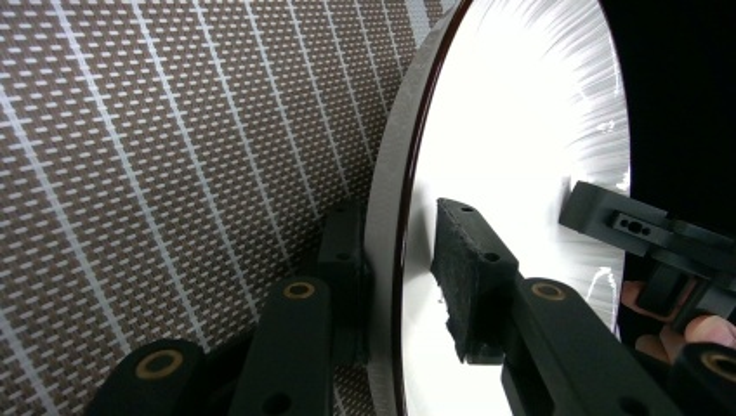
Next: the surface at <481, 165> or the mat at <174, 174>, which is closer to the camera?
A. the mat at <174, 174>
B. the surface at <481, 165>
A.
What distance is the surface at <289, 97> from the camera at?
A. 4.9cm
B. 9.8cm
B.
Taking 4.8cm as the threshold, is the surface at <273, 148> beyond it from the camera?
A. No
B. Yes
B.
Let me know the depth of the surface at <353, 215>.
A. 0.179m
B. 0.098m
B.
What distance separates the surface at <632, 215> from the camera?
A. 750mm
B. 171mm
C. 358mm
B.
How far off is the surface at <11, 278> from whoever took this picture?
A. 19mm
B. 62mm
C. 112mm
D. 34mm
B.
